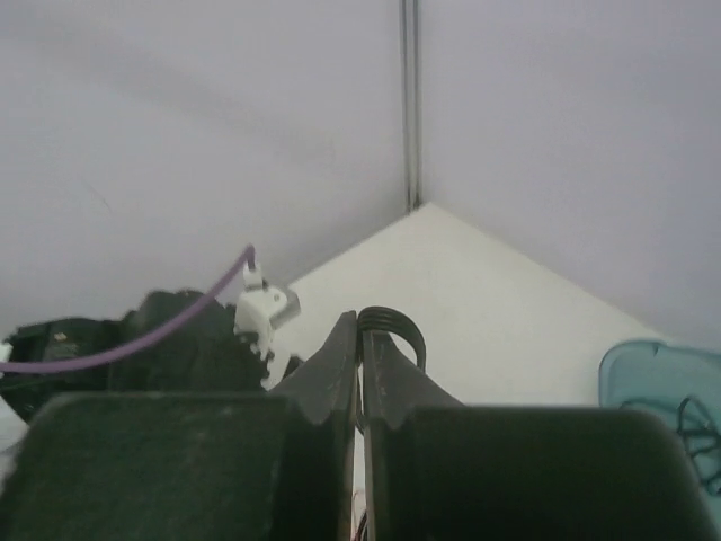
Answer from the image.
Find the depth of point (44, 369). Roughly is fine. Reply in plain English. Answer: I'd estimate 32cm.
Range to point (282, 61)? Roughly is fine. Reply in plain English. Answer: 71cm from the camera.
Looking at this photo, what's the depth of point (374, 76)? Roughly is fine. Reply in plain English. Answer: Point (374, 76) sits about 84cm away.
Do you think point (287, 81) or point (154, 91) is closer to the camera? Reply in plain English. Answer: Closer: point (154, 91)
